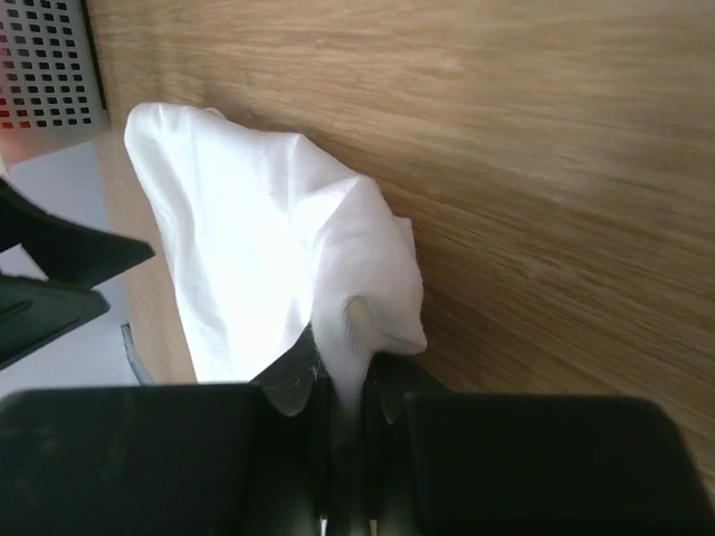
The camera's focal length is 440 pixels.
What's the length of the vector from point (220, 173) to point (480, 457) (inches)? Tell me briefly.
Answer:
approx 7.4 inches
Does point (403, 306) sit beyond the 8.4 inches mark from the camera?
Answer:
nope
Depth of point (625, 273) from the viewer (inches)? Tell me briefly.
Answer:
Estimated at 3.7 inches.
What depth does the camera see point (480, 457) at (inches)? Tell me briefly.
Answer:
About 1.2 inches.
Would you say point (220, 173) sits under 10 inches away from the camera?
Answer:
yep
When you look at this photo, can you tell me which of the two, point (229, 319) or point (697, 180), is positioned farther away from the camera that took it? Tell me briefly.
Answer:
My answer is point (229, 319).
what depth is point (354, 414) at
(in inches) Tell me briefly.
Answer:
About 3.8 inches.
